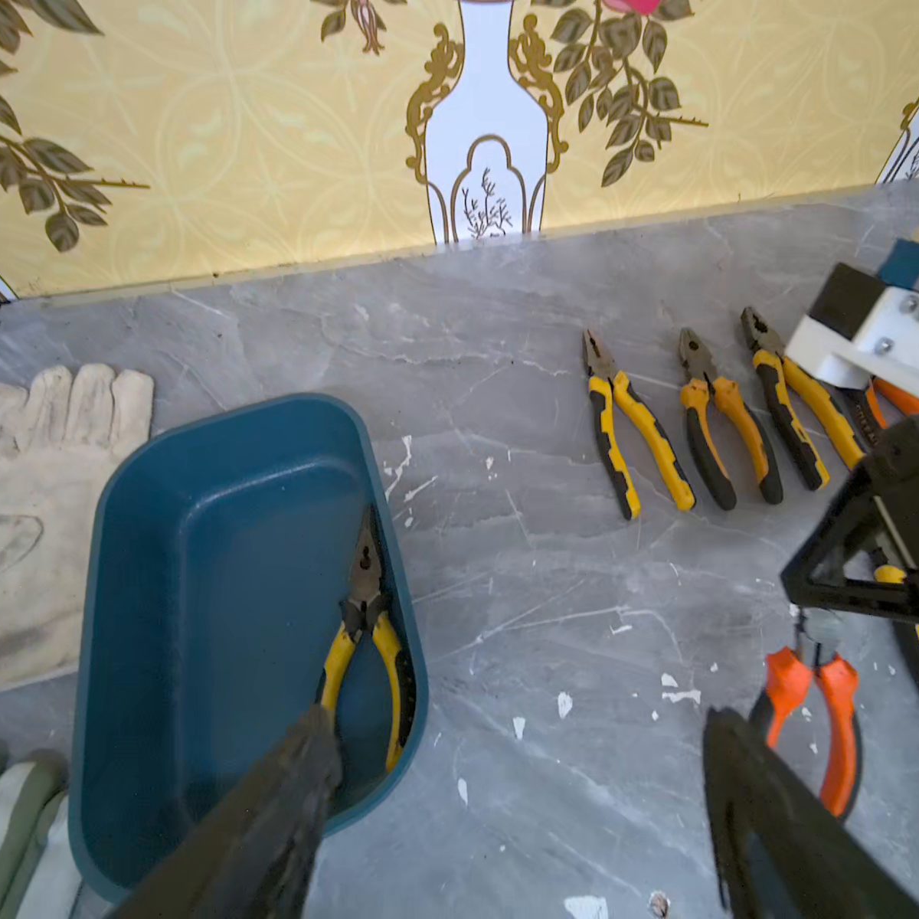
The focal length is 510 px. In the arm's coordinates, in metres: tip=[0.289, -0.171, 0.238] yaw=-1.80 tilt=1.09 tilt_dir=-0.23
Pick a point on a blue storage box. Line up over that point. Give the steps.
Blue storage box: at (232, 508)
Spot straight below the gripper: (503, 801)
Error right in the picture: about -0.197 m
Error up in the picture: about 0.166 m
Picture right, in the arm's axes = (cos(yaw), sin(yaw)) = (cos(-1.80), sin(-1.80)) = (-0.227, -0.974)
Picture up, in the arm's axes = (-sin(yaw), cos(yaw)) = (0.974, -0.227)
Move = error right * picture right + error up * picture up = -0.197 * (-0.227, -0.974) + 0.166 * (0.974, -0.227) = (0.206, 0.154) m
New position = tip + move = (0.289, -0.171) + (0.206, 0.154) = (0.495, -0.017) m
Length of the move = sqrt(0.206^2 + 0.154^2) = 0.257 m
Lined up before the move (within 0.02 m)? 0.257 >= 0.02, so no
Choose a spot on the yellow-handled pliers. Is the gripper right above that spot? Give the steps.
Yellow-handled pliers: at (364, 610)
Spot straight below the gripper: (503, 801)
Error right in the picture: about -0.087 m
Error up in the picture: about 0.093 m
Picture right, in the arm's axes = (cos(yaw), sin(yaw)) = (cos(-1.80), sin(-1.80)) = (-0.227, -0.974)
Picture up, in the arm's axes = (-sin(yaw), cos(yaw)) = (0.974, -0.227)
Move = error right * picture right + error up * picture up = -0.087 * (-0.227, -0.974) + 0.093 * (0.974, -0.227) = (0.110, 0.064) m
New position = tip + move = (0.289, -0.171) + (0.110, 0.064) = (0.399, -0.107) m
Length of the move = sqrt(0.110^2 + 0.064^2) = 0.127 m
Lined up (within 0.02 m)? 0.127 >= 0.02, so no
